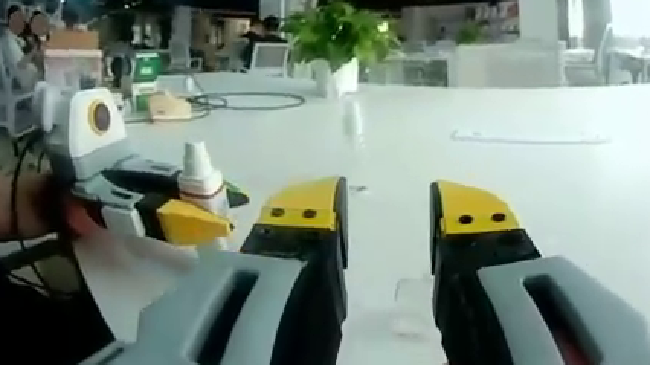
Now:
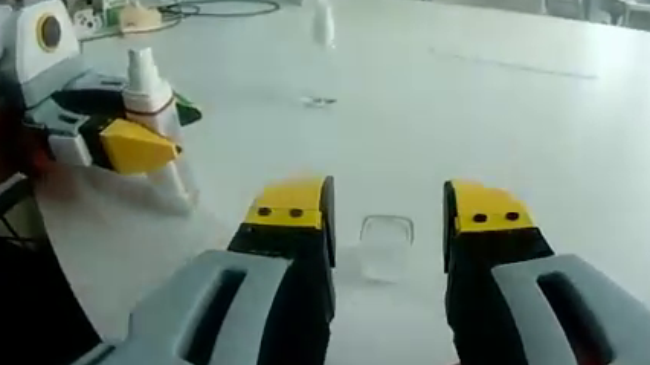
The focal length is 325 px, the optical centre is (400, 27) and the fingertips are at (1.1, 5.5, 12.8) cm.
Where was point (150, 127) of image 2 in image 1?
[203, 207]
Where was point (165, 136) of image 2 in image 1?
[218, 216]
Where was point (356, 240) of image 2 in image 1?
[390, 302]
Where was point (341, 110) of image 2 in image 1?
[373, 196]
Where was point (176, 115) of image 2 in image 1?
[226, 199]
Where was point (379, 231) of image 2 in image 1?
[409, 292]
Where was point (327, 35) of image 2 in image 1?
[355, 129]
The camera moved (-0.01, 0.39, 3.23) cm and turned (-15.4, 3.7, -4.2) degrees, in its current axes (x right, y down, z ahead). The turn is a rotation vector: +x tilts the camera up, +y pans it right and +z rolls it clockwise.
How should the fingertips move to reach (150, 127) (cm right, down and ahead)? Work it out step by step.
In image 1: (203, 207)
Lens distortion: too large to triangulate
Estimated depth ≈ 13.5 cm
Right of the camera ≈ -14.0 cm
Down from the camera ≈ 5.6 cm
Offset = (right, down, depth) − fingertips = (-14.0, 5.6, 13.5) − (1.1, 5.5, 12.8) = (-15.1, 0.1, 0.7) cm
Would the fingertips close on that exact spot? no
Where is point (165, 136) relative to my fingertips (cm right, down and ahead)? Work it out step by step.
In image 1: (218, 216)
Lens distortion: too large to triangulate
Estimated depth ≈ 13.6 cm
Right of the camera ≈ -12.8 cm
Down from the camera ≈ 6.0 cm
Offset = (right, down, depth) − fingertips = (-12.8, 6.0, 13.6) − (1.1, 5.5, 12.8) = (-13.9, 0.5, 0.8) cm
Would the fingertips close on that exact spot? no
